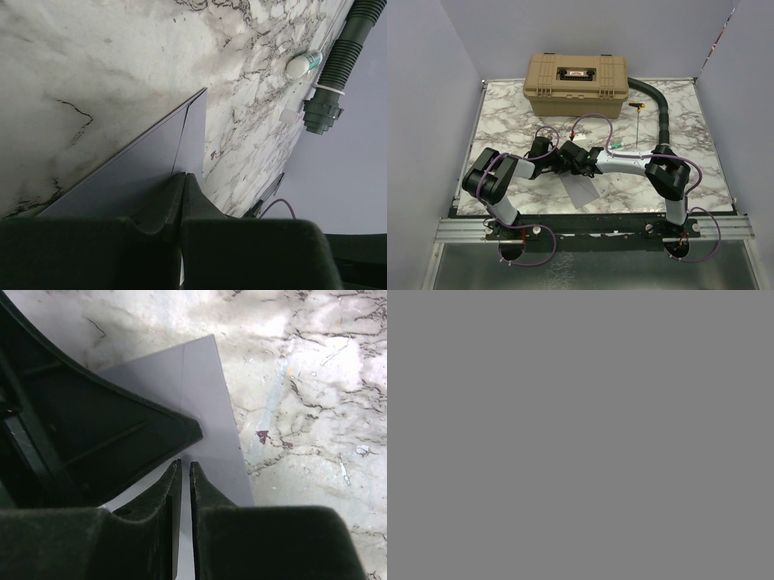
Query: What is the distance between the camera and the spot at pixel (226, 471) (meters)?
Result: 0.162 m.
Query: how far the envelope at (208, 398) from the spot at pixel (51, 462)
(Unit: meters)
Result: 0.093 m.
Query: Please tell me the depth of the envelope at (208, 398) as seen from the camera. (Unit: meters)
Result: 0.150 m.
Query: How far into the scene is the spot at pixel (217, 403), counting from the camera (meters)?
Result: 0.150 m.
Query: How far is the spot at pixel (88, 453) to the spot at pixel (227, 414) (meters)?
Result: 0.085 m.
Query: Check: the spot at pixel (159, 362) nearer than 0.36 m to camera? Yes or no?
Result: Yes.
